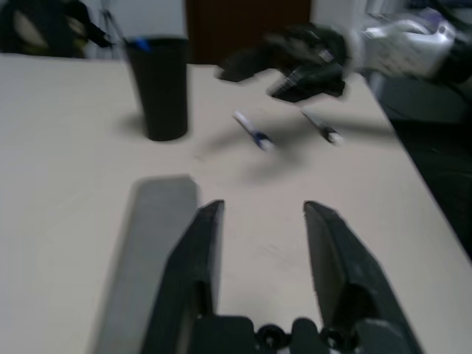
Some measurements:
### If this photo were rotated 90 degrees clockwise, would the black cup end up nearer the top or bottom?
Top

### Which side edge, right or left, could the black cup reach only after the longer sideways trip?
Right

